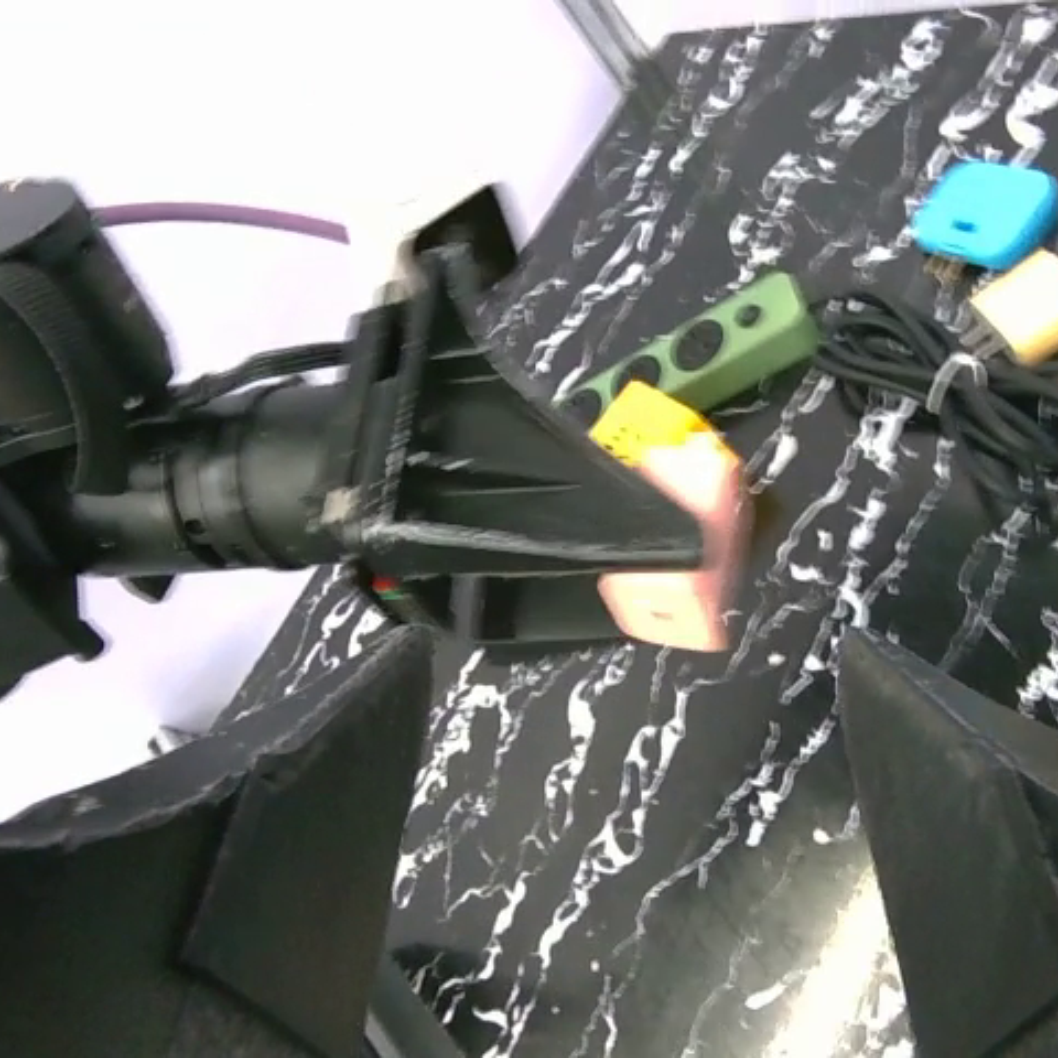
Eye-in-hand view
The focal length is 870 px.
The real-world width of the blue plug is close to 7 centimeters.
